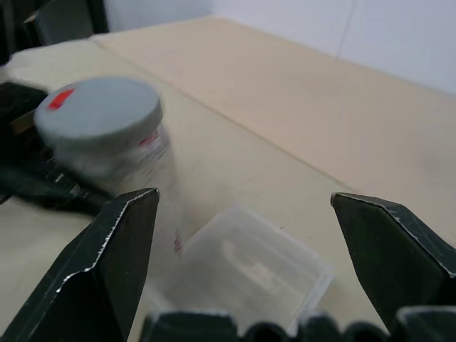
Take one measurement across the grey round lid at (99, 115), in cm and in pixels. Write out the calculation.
True span ≈ 4.9 cm
Edge pixels: (36, 126), (160, 105)
Apparent span = √((160 − 36)² + (126 − 105)²) = 126 px
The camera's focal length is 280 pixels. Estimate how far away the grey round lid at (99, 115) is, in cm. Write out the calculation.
Distance = focal length × true span ÷ apparent span = 280 × 4.9 ÷ 126 = 10.9 cm
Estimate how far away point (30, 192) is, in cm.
12.7
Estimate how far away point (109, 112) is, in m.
0.115
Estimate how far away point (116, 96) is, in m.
0.124
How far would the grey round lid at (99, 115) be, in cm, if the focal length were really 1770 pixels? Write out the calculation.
Distance = focal length × true span ÷ apparent span = 1770 × 4.9 ÷ 126 = 68.8 cm
